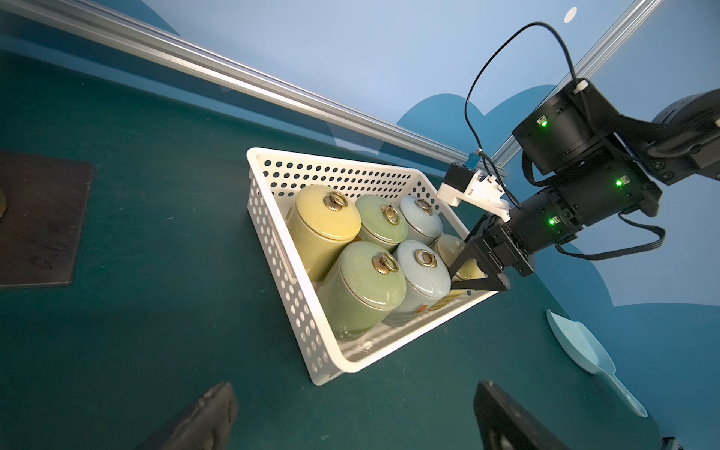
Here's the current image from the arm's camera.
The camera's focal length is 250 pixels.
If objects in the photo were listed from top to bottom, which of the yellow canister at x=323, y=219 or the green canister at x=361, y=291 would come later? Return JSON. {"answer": "the green canister"}
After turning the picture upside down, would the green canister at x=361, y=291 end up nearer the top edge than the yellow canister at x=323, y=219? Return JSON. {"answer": "yes"}
